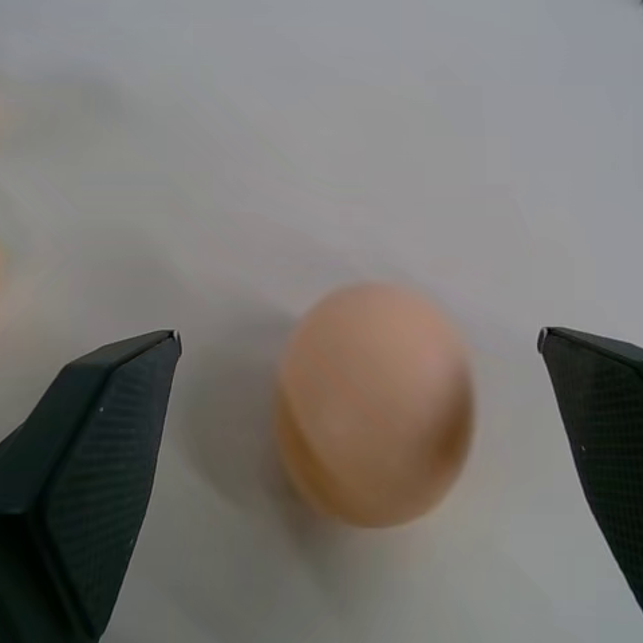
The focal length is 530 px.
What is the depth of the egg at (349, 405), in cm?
10.9
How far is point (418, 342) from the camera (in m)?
0.108
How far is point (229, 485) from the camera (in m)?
0.116
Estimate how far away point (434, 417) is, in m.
0.101
